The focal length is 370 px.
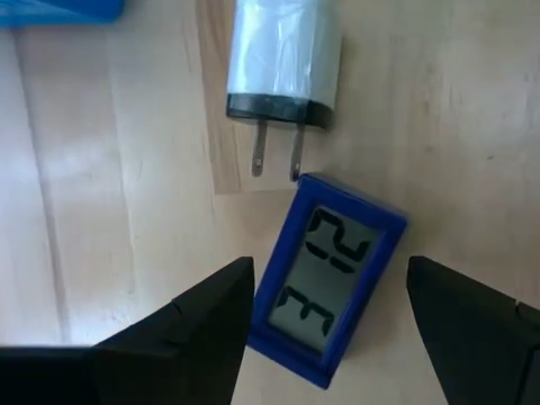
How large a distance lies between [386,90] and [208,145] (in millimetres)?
66

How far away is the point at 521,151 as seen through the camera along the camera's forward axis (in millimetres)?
96

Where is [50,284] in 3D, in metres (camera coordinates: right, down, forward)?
(-0.103, 0.039, 0.180)

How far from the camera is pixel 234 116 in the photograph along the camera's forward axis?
0.338 feet

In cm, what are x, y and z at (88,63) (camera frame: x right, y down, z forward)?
(-7.5, -5.7, 15.6)

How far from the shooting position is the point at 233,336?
0.275 ft

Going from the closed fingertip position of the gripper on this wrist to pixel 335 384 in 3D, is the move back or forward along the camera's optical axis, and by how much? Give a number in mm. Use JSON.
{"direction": "forward", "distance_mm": 18}

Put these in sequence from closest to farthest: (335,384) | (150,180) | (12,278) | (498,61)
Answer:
(498,61), (335,384), (150,180), (12,278)

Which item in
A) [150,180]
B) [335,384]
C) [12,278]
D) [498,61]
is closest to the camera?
[498,61]

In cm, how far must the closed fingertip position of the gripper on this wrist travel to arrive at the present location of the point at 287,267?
1.4

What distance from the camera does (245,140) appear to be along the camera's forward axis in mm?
131

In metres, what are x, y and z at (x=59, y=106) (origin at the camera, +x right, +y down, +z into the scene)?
(-0.091, -0.042, 0.165)

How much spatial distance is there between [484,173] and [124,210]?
5.32 inches

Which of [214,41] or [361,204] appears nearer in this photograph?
[361,204]

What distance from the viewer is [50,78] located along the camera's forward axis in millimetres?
166

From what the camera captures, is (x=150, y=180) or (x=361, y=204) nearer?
(x=361, y=204)

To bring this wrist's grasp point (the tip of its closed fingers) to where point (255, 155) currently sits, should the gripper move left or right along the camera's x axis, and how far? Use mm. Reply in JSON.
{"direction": "left", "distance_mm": 24}

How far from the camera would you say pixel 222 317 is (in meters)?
0.076

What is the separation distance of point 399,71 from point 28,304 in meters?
0.198

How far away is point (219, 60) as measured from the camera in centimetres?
13.2

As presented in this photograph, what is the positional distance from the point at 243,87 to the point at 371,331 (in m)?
0.087

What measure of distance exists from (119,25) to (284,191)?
0.309ft

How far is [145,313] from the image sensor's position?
158 mm

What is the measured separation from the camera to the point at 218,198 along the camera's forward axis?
0.138m

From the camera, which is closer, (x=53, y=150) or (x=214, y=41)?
(x=214, y=41)

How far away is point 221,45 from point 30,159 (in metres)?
0.109

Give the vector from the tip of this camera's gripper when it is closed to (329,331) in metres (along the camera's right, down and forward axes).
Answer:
(-0.001, 0.019, 0.001)
